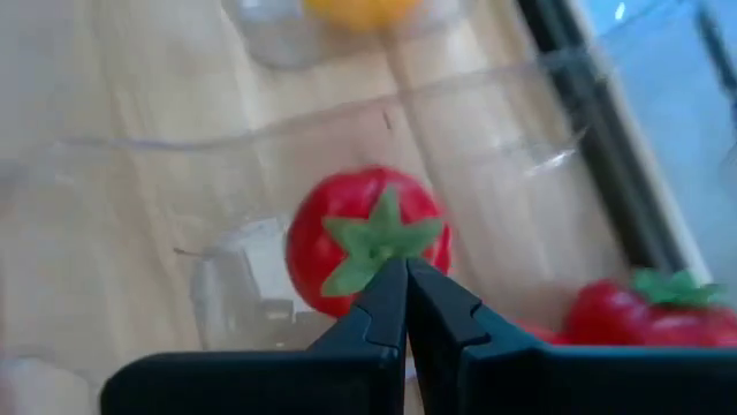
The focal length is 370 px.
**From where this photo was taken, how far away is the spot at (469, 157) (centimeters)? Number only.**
21.4

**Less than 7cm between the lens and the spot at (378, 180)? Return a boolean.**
False

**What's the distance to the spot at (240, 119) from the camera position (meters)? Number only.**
0.208

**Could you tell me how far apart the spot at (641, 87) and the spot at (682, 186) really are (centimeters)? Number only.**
6.2

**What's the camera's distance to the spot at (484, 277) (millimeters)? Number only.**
202

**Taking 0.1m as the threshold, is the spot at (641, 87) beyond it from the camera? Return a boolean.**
True

